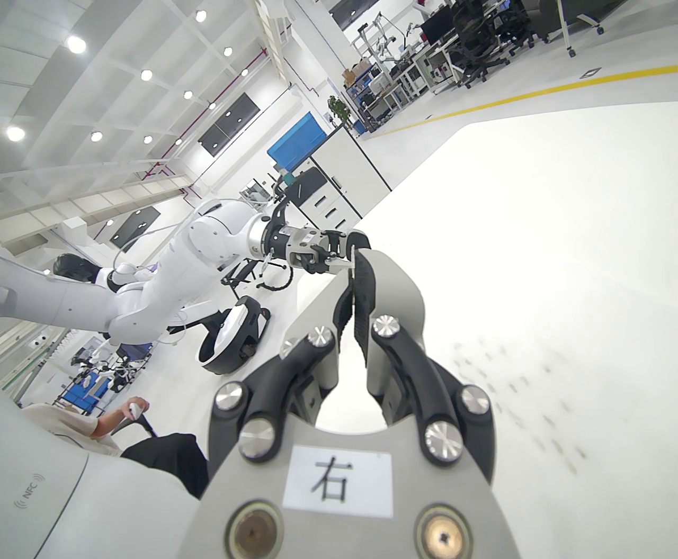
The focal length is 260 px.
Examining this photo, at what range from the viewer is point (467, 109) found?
3220mm

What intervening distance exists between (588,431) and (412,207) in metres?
0.44

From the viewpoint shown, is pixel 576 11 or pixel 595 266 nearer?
pixel 595 266

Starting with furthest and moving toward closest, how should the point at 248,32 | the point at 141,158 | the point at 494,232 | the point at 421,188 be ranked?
the point at 141,158, the point at 248,32, the point at 421,188, the point at 494,232

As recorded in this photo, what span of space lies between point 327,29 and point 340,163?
458.8cm

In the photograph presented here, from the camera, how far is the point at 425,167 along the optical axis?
609 mm

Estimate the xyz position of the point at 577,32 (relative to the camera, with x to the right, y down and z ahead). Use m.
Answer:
(2.590, -2.617, 2.489)

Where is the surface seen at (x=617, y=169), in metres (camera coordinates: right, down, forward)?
(0.276, -0.098, 0.237)

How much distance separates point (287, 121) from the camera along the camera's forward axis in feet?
20.59

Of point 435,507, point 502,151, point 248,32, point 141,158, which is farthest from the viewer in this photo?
point 141,158

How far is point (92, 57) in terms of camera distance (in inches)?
110.58

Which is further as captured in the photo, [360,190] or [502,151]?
[360,190]

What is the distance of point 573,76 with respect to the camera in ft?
6.28

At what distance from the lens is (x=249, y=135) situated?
613.0 cm

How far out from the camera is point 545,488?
13.2 centimetres

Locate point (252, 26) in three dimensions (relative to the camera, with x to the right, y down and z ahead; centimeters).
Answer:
(-195.5, -500.0, 491.7)

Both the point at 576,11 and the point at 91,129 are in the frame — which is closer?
the point at 576,11

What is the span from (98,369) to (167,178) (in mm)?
4487

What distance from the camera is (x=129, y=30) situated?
2996 mm

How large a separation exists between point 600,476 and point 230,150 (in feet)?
23.98

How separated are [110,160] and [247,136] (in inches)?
118.79

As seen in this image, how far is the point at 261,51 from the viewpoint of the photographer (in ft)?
19.26

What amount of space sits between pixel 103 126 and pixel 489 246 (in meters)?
6.29
